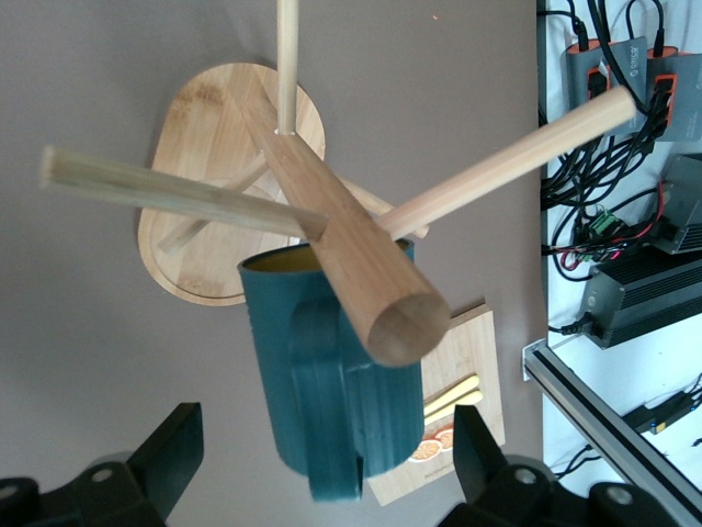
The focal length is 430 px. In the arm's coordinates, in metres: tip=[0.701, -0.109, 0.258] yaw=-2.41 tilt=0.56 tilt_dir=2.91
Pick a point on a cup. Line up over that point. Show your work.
Cup: at (328, 384)
Where the gripper would land: (327, 429)
Gap right in the image ≈ 0.000 m
Gap up in the image ≈ 0.028 m
Image right, in the arm's axes = (cos(yaw), sin(yaw)) = (cos(-2.41), sin(-2.41)) = (-0.744, -0.668)
Image up, in the arm's axes = (-sin(yaw), cos(yaw)) = (0.668, -0.744)
Move = gap right * image right + gap up * image up = 0.000 * (-0.744, -0.668) + 0.028 * (0.668, -0.744) = (0.019, -0.021) m
Goal = tip + move = (0.701, -0.109) + (0.019, -0.021) = (0.720, -0.130) m
Length of the move = sqrt(0.019^2 + (-0.021)^2) = 0.028 m
Lined up before moving (within 0.02 m)? 0.028 >= 0.02, so no
